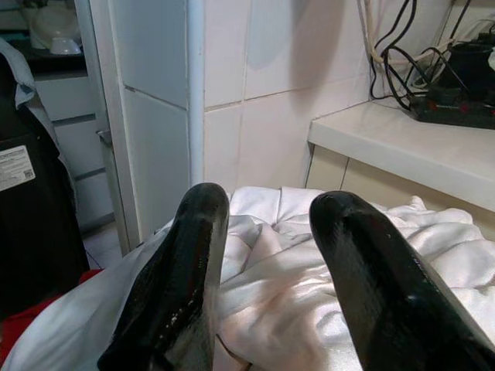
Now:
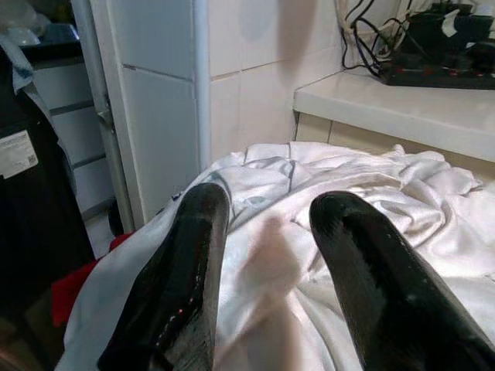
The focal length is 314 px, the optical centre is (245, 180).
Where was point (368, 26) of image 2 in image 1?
[402, 55]
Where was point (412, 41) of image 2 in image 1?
[453, 73]
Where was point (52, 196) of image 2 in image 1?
[48, 211]
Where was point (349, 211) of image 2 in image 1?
on the gripper
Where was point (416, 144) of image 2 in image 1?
[443, 195]
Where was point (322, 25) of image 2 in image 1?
[347, 53]
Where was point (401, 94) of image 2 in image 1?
[431, 134]
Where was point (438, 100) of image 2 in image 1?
[476, 143]
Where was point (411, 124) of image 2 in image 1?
[439, 171]
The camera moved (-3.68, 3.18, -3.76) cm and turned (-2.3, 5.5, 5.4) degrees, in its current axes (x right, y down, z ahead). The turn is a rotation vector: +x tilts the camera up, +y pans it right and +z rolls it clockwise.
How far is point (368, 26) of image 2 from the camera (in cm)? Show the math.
Match in image 1: (402, 55)
Lens distortion: small
Corrected for the turn = (402, 55) rotated by (2.3, -5.5, -5.4) degrees = (356, 33)
Shift in x = 356 - 368 = -12 px
Pixels from centre = 356 - 245 = 111 px
Depth = (focal length * move right - pixels from centre * move ahead) / shift = (314 * (-3.68) - 111 * (-3.76)) / (-12) = (-1155.52 - (-417.36)) / (-12) = -738.16 / (-12) = 61.5 cm
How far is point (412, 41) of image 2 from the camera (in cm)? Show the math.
Match in image 1: (453, 73)
Lens distortion: small
Corrected for the turn = (453, 73) rotated by (2.3, -5.5, -5.4) degrees = (404, 48)
Shift in x = 404 - 412 = -8 px, too small to triangulate
Depth by eye ~ 67.0 cm
